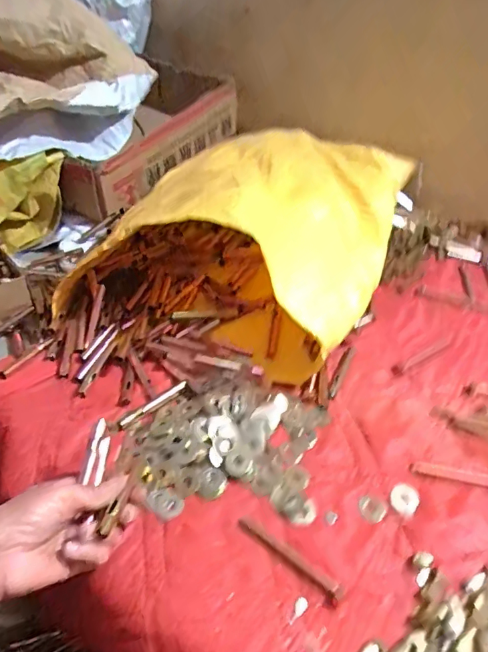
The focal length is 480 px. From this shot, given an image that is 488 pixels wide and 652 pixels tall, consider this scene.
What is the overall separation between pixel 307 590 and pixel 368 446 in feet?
0.528

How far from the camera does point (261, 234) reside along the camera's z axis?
1.763 ft

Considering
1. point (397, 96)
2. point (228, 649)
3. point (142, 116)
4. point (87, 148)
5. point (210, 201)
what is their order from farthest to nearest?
point (397, 96), point (142, 116), point (87, 148), point (210, 201), point (228, 649)

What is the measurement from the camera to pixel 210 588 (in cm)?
38.6

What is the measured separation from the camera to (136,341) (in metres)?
0.586

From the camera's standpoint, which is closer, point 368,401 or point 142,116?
point 368,401

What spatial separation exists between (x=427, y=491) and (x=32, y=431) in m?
0.402

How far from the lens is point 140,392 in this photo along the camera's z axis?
1.781ft

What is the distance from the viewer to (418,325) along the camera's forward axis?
2.157 feet

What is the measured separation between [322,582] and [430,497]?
0.136 metres

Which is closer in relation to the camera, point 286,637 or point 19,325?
point 286,637

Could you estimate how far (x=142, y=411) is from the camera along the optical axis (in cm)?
51.8

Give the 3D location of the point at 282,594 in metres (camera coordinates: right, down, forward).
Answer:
(0.031, 0.214, 0.385)

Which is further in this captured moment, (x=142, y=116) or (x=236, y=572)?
(x=142, y=116)

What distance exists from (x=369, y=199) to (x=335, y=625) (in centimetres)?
66.2

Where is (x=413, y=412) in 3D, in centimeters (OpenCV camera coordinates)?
(18.9, 9.6, 53.7)

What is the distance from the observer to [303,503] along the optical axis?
445 millimetres

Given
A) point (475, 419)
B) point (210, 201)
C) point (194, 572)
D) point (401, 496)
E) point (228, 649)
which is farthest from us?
point (210, 201)

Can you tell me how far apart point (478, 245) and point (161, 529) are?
0.724 m

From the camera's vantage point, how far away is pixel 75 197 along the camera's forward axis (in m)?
0.829

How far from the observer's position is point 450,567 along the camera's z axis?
15.82 inches

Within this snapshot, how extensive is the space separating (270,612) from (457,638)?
135 mm

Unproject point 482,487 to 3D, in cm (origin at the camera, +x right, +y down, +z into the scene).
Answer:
(22.9, 15.5, 46.2)
